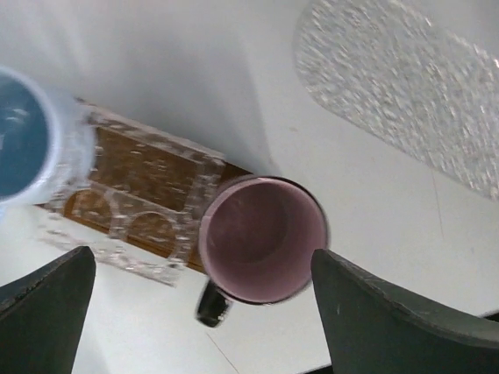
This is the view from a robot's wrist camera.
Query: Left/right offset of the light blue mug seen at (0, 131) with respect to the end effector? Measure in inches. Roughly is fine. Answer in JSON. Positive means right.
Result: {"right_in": -7}
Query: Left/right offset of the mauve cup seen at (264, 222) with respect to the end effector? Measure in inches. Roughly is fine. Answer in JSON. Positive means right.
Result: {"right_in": 2}
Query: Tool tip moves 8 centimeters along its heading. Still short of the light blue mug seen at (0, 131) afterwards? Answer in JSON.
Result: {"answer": true}
